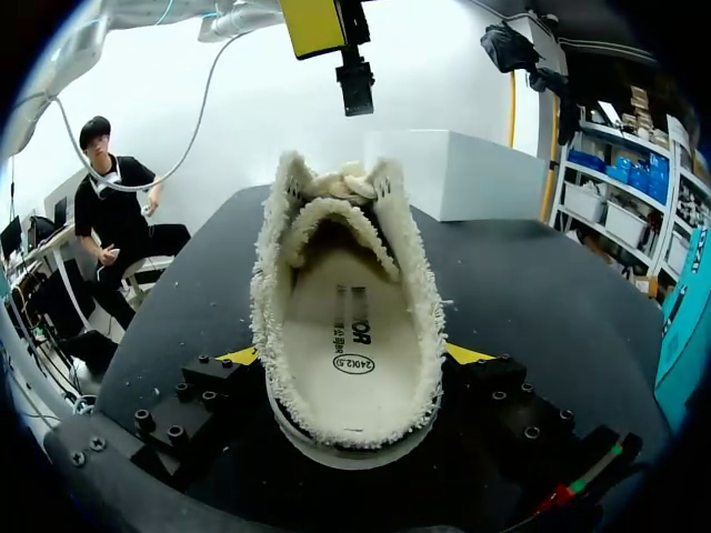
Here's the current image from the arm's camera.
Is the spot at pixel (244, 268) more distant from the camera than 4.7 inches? yes
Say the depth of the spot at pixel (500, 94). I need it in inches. 47.3 inches
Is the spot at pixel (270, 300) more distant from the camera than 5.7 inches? no
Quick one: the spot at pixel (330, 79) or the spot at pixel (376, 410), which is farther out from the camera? the spot at pixel (330, 79)
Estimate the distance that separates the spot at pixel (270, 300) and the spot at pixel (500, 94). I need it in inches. 81.6 inches
